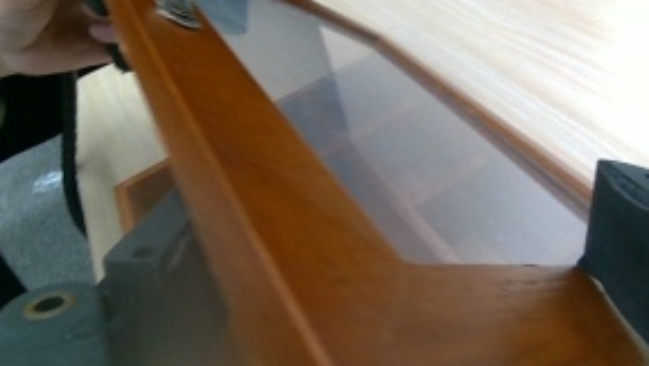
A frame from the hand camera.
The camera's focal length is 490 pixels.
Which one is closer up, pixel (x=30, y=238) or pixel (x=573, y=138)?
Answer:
The nearer one is pixel (x=573, y=138).
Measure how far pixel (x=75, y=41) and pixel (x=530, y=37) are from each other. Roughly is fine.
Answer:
approx 0.34 m
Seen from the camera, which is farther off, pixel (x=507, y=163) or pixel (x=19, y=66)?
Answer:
Pixel (x=19, y=66), it's more distant.
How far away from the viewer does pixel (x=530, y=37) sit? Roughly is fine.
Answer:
It's 0.39 m away.
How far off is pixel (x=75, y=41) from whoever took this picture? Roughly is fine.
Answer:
That's 0.34 m.
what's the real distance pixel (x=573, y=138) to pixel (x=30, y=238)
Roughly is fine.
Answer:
Straight line: 1.68 m.
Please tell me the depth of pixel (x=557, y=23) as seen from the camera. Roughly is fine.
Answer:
Close to 0.39 m.
